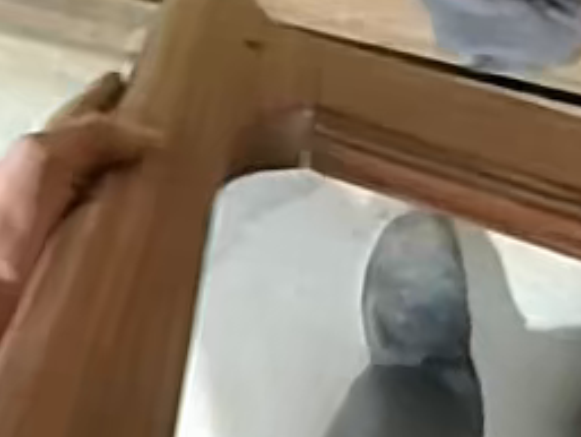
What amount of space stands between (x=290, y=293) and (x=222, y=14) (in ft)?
2.176

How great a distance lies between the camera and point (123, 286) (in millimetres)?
466

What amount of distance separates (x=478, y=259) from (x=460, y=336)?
0.263 ft

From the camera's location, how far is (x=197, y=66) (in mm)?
646

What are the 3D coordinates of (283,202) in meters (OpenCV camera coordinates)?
(-0.007, -0.017, 1.343)

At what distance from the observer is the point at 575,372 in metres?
1.321

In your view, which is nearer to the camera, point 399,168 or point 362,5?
point 399,168

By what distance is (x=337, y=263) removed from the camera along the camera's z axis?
1.322 m

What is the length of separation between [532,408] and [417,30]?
546 mm

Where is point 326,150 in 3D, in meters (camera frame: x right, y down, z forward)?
(0.018, -0.033, 0.630)

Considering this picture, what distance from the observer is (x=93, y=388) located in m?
0.414

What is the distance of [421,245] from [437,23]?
1.349 feet

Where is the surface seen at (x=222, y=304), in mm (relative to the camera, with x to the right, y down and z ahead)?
(-72, 91, 1370)

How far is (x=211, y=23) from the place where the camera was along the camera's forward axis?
0.696 metres

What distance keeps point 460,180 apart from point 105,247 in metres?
0.210

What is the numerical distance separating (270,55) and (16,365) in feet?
0.939

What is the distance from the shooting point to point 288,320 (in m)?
1.343

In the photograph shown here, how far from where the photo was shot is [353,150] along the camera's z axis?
0.629 meters

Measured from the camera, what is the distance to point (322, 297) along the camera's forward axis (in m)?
1.327
